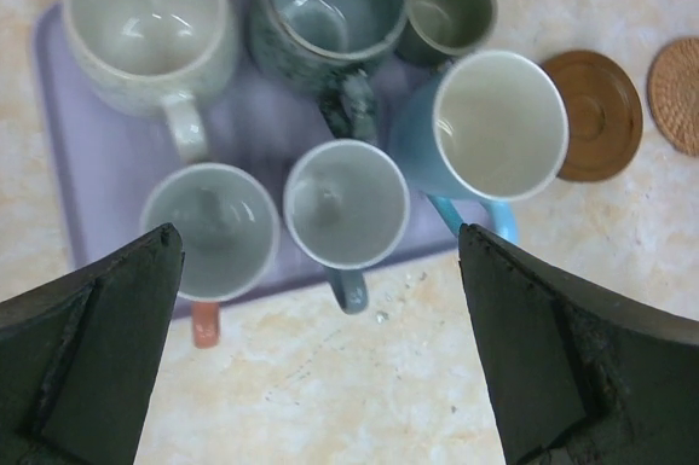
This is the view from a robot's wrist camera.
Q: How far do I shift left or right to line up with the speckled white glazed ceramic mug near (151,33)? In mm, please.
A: left 115 mm
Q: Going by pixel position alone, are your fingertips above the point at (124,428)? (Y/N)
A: Y
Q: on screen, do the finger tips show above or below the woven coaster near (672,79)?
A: below
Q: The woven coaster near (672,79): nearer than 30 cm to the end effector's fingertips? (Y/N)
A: N
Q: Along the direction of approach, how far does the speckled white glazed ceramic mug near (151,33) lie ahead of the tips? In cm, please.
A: 19.4 cm
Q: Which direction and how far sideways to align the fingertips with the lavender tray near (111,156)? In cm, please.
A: left 13.8 cm
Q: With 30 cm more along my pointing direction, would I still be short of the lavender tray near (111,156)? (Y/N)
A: N
